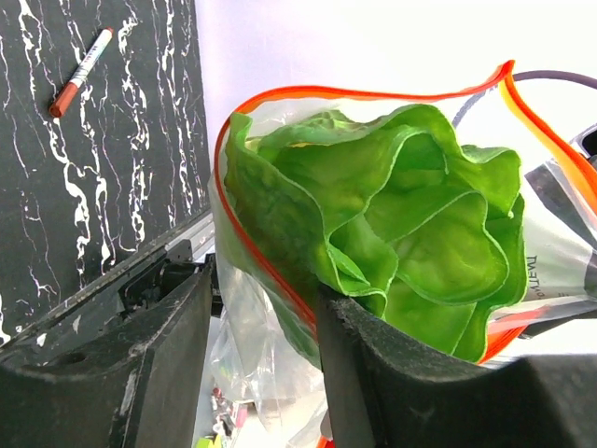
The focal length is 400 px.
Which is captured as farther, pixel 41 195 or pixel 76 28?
pixel 76 28

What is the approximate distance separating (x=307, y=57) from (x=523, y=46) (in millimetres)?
345

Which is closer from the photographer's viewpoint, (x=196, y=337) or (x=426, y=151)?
(x=196, y=337)

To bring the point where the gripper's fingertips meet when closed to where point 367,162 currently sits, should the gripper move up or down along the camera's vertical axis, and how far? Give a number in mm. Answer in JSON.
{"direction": "up", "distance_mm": 40}

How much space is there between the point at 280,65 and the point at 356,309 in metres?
0.703

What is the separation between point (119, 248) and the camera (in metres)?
0.481

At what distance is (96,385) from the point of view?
4.4 centimetres

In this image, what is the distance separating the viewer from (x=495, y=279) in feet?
0.490

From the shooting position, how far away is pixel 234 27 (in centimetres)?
72.5

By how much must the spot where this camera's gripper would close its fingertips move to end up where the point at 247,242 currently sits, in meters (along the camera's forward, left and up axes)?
(-0.009, 0.004, 0.014)

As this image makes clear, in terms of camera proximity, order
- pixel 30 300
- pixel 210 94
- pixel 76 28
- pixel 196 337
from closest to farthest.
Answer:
pixel 196 337
pixel 30 300
pixel 76 28
pixel 210 94

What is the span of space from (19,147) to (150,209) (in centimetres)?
23.0

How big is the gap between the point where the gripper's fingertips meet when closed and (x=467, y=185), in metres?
0.083

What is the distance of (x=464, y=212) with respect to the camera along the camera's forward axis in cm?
15.2

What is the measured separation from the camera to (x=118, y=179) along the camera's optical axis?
472mm

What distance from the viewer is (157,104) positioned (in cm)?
56.1

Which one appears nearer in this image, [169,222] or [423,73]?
[169,222]

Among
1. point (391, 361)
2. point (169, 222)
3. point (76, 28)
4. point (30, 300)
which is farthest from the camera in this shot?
point (169, 222)

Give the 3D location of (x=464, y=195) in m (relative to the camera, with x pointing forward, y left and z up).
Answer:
(0.149, -0.059, 0.010)

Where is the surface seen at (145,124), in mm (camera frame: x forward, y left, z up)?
(535, 208, 136)

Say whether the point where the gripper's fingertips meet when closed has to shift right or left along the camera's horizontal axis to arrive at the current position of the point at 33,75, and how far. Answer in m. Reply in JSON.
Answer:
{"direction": "left", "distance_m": 0.225}

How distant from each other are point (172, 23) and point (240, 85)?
0.180 m

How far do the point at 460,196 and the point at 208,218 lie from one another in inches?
25.88

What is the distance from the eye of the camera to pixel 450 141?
143mm

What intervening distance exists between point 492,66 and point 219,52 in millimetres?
469

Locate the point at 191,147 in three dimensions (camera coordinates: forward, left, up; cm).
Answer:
(68.1, 18.4, 13.2)

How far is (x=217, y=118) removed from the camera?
76.9cm
